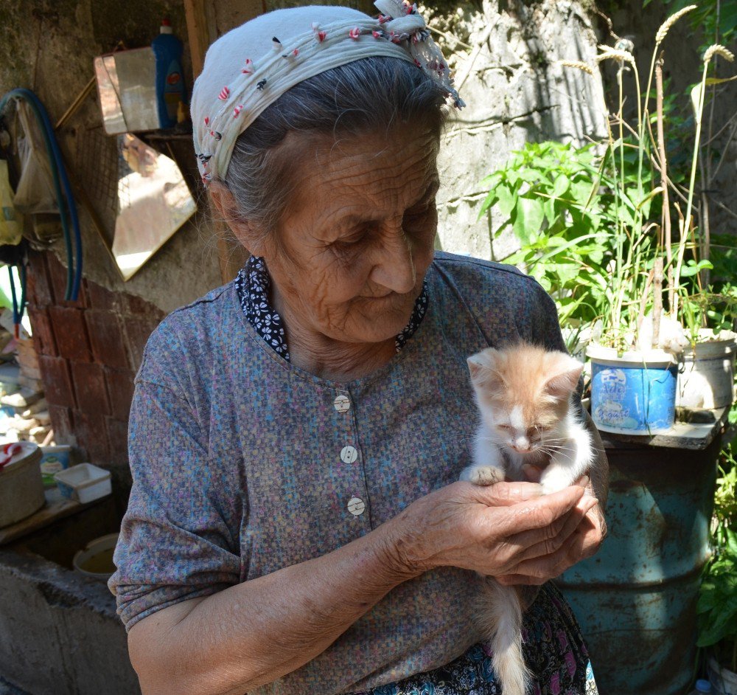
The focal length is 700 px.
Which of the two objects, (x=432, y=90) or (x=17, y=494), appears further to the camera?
(x=17, y=494)

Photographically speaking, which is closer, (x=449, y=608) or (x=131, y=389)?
(x=449, y=608)

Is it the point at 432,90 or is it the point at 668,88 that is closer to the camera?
the point at 432,90

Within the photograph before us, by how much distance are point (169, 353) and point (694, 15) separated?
367 centimetres

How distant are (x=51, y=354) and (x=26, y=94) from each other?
1.60m

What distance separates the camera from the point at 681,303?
10.1 ft

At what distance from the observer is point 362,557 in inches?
51.2

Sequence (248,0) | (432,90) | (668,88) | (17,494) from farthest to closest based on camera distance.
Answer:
(668,88) → (17,494) → (248,0) → (432,90)

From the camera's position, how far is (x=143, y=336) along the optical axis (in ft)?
12.9

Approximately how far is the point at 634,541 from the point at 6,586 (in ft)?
10.1

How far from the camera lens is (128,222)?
3703 mm

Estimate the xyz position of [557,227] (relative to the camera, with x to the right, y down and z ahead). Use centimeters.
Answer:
(97, -61, 362)

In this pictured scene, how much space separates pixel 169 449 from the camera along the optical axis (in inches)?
54.8

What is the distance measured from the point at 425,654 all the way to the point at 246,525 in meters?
0.44

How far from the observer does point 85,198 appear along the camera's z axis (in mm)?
3906

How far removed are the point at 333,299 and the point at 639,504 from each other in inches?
80.8

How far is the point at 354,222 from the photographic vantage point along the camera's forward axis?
4.13 ft

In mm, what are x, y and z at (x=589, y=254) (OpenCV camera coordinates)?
(1013, -425, 3234)

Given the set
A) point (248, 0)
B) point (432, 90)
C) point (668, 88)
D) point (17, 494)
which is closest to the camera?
point (432, 90)

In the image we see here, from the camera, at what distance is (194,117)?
1.36m

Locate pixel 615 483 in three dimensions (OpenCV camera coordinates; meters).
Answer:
(1.01, 0.55, 2.87)

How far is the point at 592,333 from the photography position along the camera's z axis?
119 inches

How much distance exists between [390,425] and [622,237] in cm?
205
